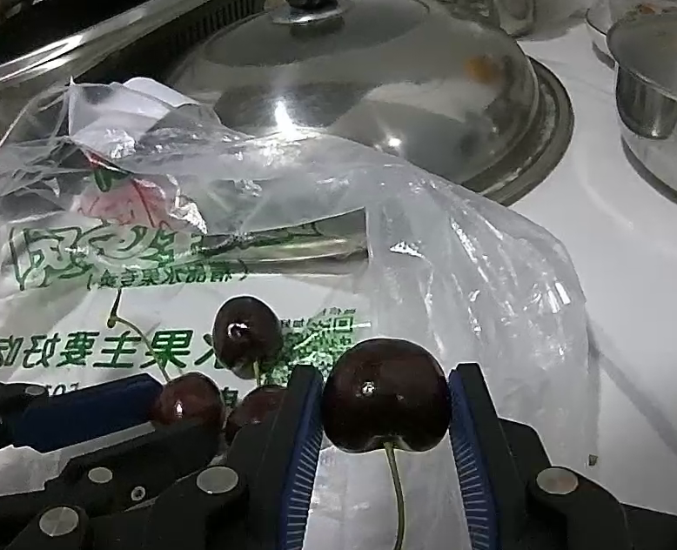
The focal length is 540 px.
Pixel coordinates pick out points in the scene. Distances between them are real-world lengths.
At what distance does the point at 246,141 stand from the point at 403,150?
0.096 m

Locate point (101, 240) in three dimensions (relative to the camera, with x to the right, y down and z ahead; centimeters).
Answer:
(-12.5, -1.6, 26.4)

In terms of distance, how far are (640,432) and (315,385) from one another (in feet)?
0.390

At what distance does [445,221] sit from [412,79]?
0.154 meters

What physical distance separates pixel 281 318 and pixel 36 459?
0.126 metres

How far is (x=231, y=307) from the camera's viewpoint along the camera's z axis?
0.206 m

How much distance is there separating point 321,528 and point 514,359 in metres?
0.081

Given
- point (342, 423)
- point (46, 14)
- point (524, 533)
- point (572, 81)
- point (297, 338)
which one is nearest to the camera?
point (524, 533)

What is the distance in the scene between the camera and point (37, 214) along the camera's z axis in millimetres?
265

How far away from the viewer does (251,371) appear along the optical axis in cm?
20.5

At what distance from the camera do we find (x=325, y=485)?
167 millimetres

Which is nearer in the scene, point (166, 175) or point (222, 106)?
point (166, 175)

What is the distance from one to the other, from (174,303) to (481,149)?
18.0 centimetres

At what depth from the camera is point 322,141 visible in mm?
188

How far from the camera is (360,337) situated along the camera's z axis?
0.686 ft

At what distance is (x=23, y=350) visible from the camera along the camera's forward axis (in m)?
0.243

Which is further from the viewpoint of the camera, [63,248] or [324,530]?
[63,248]

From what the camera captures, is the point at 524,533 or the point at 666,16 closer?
the point at 524,533

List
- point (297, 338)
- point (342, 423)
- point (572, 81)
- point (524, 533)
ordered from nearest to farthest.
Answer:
point (524, 533) < point (342, 423) < point (297, 338) < point (572, 81)

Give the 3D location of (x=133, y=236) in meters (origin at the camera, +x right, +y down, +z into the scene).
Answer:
(-0.104, -0.018, 0.258)

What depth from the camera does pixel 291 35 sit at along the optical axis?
1.008 ft

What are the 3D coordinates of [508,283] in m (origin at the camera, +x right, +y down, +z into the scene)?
(0.047, 0.003, 0.145)

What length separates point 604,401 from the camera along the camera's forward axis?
171 millimetres
